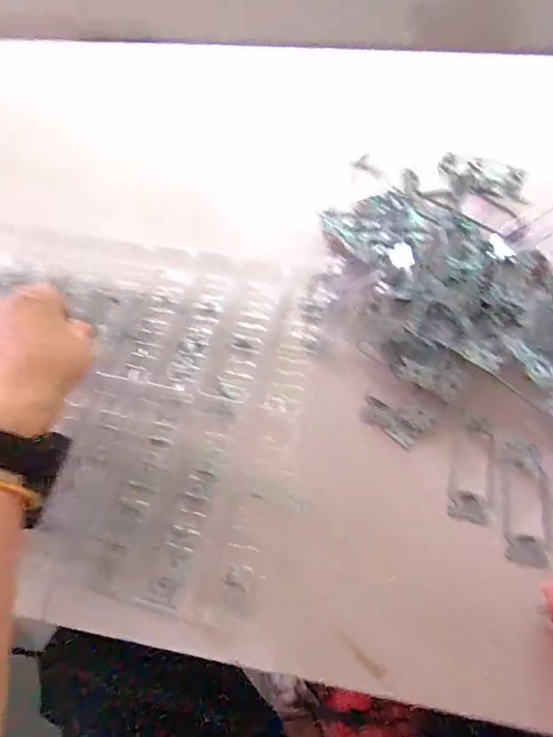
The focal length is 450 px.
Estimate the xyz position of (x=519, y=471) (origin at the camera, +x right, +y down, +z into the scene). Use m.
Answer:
(0.222, 0.094, 0.412)

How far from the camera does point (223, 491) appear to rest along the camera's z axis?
0.40 m

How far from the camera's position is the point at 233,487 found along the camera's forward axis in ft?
1.31

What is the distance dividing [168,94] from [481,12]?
2.035ft

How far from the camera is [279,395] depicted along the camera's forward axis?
0.43 m

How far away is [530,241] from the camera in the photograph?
513mm

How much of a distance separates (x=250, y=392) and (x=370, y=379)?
0.12 m

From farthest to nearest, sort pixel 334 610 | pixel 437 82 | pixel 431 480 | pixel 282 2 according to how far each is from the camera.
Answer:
1. pixel 282 2
2. pixel 437 82
3. pixel 431 480
4. pixel 334 610

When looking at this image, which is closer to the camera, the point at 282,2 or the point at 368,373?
the point at 368,373

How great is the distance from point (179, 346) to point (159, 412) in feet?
0.25

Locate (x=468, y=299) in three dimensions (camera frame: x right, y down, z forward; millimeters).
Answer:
(193, -69, 454)

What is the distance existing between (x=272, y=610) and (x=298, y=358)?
0.22 m

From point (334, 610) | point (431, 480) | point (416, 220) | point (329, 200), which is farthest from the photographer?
point (329, 200)

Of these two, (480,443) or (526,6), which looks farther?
(526,6)

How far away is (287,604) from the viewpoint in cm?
37.2

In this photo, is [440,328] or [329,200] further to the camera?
[329,200]

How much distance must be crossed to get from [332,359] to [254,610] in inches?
9.51

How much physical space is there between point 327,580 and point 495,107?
2.623 feet

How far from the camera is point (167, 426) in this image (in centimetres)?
41.8

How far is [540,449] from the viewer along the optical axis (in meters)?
0.41

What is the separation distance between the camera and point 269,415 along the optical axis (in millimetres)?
422

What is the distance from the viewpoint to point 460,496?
0.41 m

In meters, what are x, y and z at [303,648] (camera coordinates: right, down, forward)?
(0.021, 0.223, 0.360)
